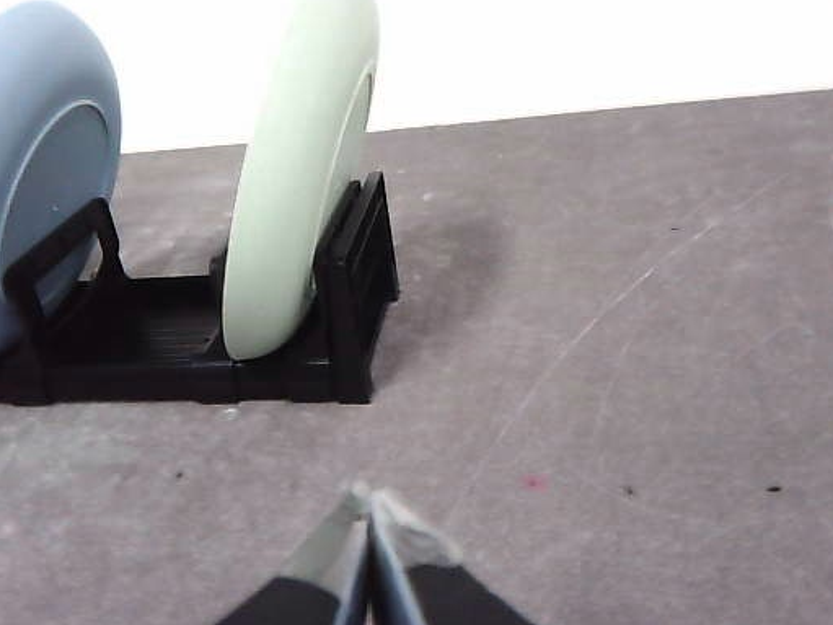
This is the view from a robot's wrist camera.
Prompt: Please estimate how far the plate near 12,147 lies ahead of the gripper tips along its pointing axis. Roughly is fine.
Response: Estimated 23 cm.

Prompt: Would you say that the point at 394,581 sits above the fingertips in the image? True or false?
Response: False.

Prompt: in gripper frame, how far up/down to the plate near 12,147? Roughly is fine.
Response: Shift 4 cm up.

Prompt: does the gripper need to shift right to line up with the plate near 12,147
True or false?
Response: False.

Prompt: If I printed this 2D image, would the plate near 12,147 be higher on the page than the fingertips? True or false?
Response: True.

